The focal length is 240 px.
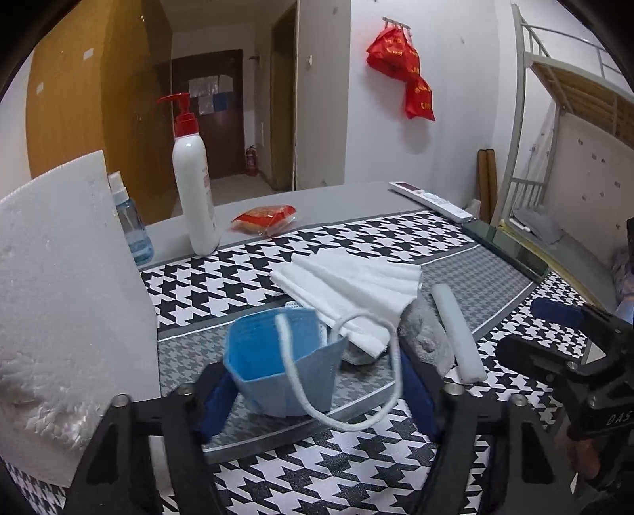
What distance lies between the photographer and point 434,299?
219 millimetres

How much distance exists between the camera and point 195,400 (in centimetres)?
6.8

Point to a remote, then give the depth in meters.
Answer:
(432, 200), 0.404 meters

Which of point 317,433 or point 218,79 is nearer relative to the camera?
point 317,433

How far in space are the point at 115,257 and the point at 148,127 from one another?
223.4 centimetres

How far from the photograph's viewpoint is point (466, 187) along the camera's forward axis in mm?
1761

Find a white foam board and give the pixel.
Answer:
(59, 297)

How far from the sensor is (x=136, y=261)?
26.1 centimetres

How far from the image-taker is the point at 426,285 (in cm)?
24.0

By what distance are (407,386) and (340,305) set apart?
95 millimetres

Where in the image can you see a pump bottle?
(193, 190)

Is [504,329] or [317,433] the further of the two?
[504,329]

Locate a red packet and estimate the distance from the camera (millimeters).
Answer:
(263,218), 309 millimeters

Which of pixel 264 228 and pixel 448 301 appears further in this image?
pixel 264 228

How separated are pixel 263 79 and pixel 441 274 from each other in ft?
10.21

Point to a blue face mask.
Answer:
(277,357)

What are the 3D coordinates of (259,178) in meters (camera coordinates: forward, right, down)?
(3.151, -0.825, -1.362)

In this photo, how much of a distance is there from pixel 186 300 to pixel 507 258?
1.363 ft

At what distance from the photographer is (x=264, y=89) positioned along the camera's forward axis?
2224 millimetres

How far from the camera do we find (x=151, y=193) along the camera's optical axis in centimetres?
156.8

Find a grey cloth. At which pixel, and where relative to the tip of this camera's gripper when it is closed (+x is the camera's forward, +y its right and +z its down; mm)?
[428,341], offset (16, 72, 8)

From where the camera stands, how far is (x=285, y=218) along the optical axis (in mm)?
316

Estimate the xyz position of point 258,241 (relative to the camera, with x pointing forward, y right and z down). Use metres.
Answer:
(0.305, -0.078, -0.045)
